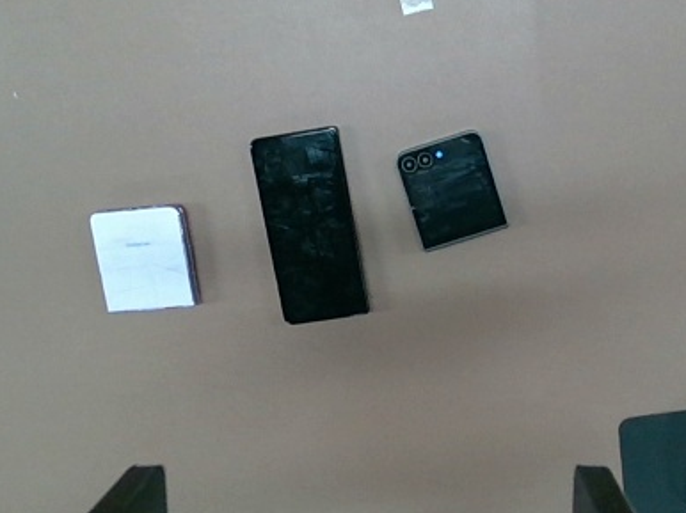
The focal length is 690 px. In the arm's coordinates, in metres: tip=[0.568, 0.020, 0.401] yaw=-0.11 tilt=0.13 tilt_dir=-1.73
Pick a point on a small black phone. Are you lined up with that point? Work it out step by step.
Small black phone: at (446, 174)
Where the gripper would land: (404, 189)
Error right in the picture ≈ 0.034 m
Error up in the picture ≈ 0.012 m
Picture right, in the arm's axes = (cos(yaw), sin(yaw)) = (cos(-0.11), sin(-0.11)) = (0.994, -0.110)
Picture up, in the arm's axes = (-sin(yaw), cos(yaw)) = (0.110, 0.994)
Move = error right × picture right + error up × picture up = 0.034 × (0.994, -0.110) + 0.012 × (0.110, 0.994) = (0.035, 0.008) m
Target = tip + move = (0.568, 0.020) + (0.035, 0.008) = (0.603, 0.028) m
Length of the move = √(0.035² + 0.008²) = 0.036 m
Lined up (within 0.02 m)? 0.036 ≥ 0.02, so no
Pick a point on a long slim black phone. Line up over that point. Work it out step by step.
Long slim black phone: at (299, 169)
Where the gripper would land: (404, 189)
Error right in the picture ≈ -0.085 m
Error up in the picture ≈ 0.019 m
Picture right, in the arm's axes = (cos(yaw), sin(yaw)) = (cos(-0.11), sin(-0.11)) = (0.994, -0.110)
Picture up, in the arm's axes = (-sin(yaw), cos(yaw)) = (0.110, 0.994)
Move = error right × picture right + error up × picture up = -0.085 × (0.994, -0.110) + 0.019 × (0.110, 0.994) = (-0.082, 0.028) m
Target = tip + move = (0.568, 0.020) + (-0.082, 0.028) = (0.486, 0.048) m
Length of the move = √((-0.082)² + 0.028²) = 0.087 m
Lined up before the move (within 0.02 m)? 0.087 ≥ 0.02, so no
